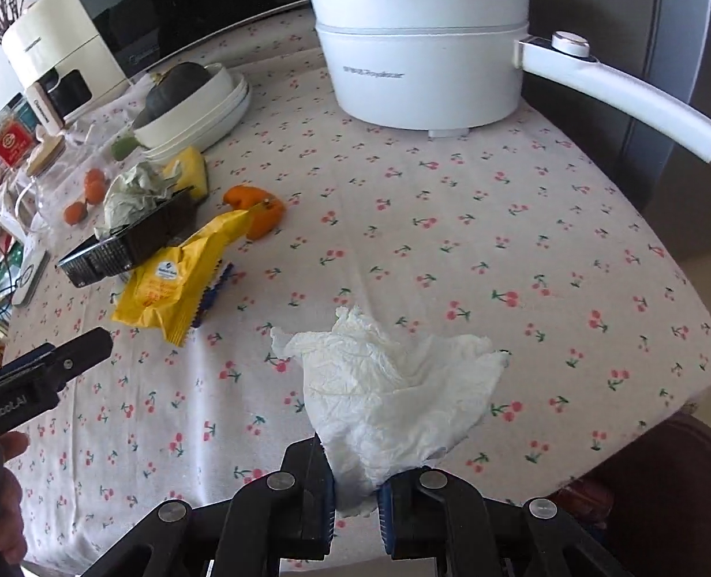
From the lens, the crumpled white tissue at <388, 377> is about 9.1 cm away.
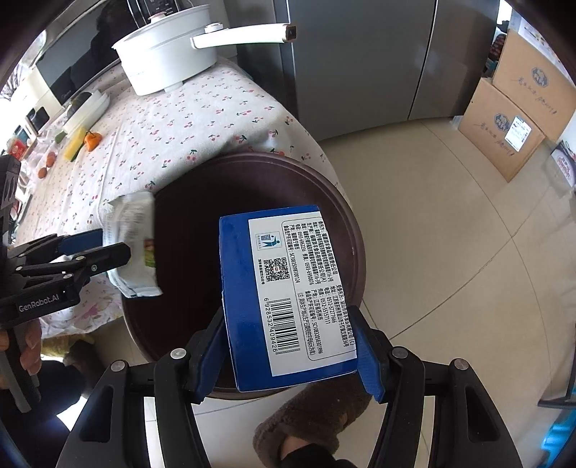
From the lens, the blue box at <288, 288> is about 10.0 cm away.
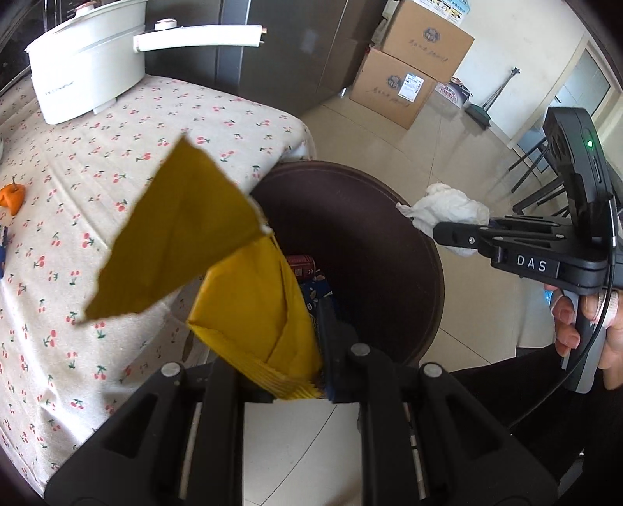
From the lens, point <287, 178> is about 27.4 cm away.
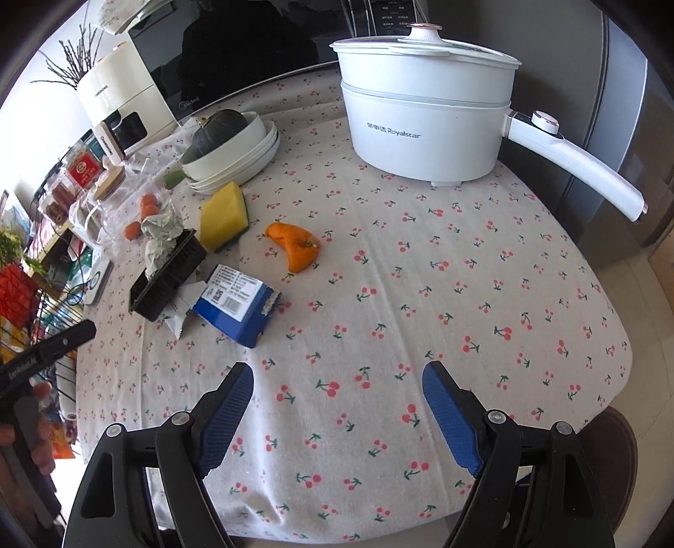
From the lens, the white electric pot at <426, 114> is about 20.1 cm away.
